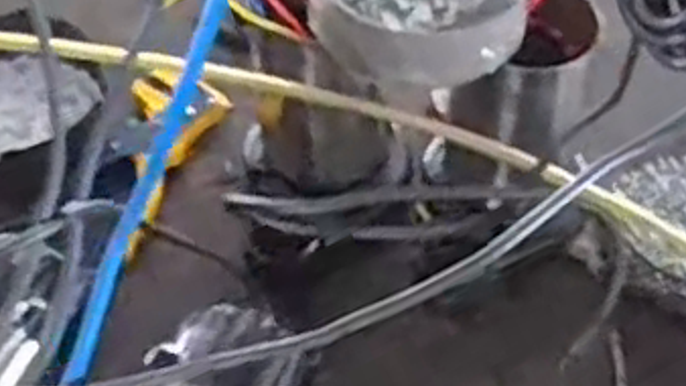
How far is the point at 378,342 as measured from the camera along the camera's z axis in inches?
30.88

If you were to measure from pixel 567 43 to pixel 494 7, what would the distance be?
3.12 inches

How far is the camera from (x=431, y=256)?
2.656 feet

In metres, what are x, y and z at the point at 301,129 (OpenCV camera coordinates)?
(-0.029, -0.044, 0.820)

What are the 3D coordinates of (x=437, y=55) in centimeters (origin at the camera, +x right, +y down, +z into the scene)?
(5.5, -7.9, 68.6)

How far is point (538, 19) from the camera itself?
2.563ft

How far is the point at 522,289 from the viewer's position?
0.831 m

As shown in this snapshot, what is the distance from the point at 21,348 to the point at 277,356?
0.502ft

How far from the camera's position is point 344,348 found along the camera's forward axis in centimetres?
77.5

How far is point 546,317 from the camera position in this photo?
0.829 metres

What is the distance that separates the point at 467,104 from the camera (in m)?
0.774

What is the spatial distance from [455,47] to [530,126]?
10.8 centimetres

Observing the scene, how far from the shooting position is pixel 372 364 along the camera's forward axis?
780 mm

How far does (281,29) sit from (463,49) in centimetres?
12.0

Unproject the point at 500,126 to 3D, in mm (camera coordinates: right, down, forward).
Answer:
(103, -43, 773)

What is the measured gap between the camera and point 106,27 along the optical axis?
1.024m

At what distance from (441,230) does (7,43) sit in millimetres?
296
